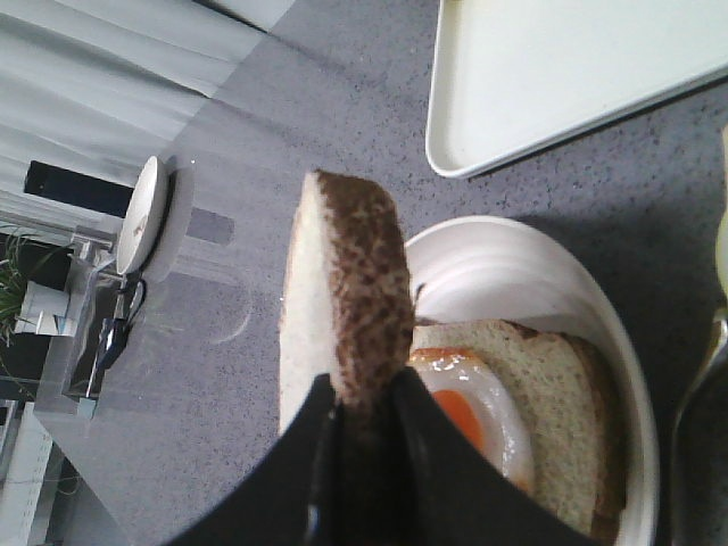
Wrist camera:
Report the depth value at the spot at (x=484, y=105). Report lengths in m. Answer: About 0.305 m.
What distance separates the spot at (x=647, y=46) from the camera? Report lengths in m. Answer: About 0.228 m.
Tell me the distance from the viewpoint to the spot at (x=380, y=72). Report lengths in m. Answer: About 0.419 m.
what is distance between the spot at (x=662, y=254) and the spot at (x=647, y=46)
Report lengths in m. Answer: About 0.089 m.
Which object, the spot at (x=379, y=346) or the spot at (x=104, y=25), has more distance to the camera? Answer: The spot at (x=104, y=25).
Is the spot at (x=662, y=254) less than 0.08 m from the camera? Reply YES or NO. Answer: NO.
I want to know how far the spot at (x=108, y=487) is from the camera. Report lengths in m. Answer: About 0.755 m.
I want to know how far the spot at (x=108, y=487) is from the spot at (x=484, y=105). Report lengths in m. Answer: About 0.719 m.
